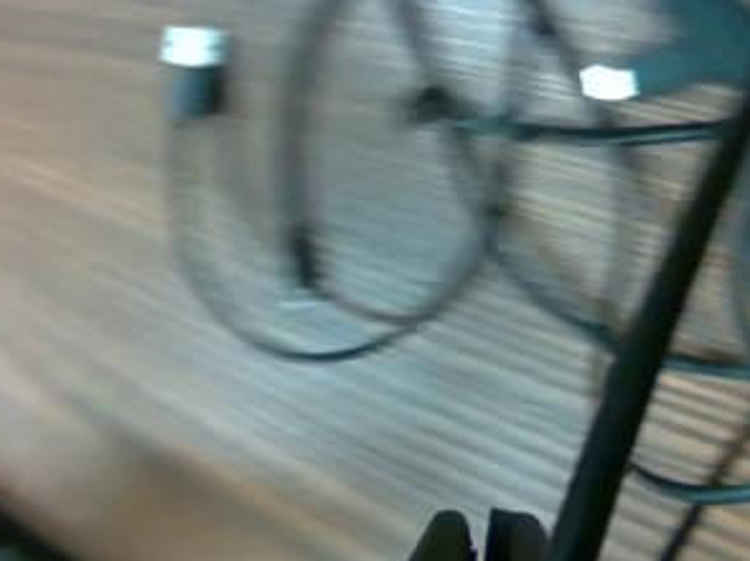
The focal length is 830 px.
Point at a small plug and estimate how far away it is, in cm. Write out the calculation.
Position in the image: (189, 46)
Edges: (194, 29), (194, 118)
Apparent size = 118 - 29 = 89 px
Actual size: about 3.1 cm
Distance = focal length * actual size / apparent size = 830 * 3.1 / 89 = 28.9 cm
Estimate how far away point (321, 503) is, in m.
0.315
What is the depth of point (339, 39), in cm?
25.1
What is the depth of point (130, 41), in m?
0.302
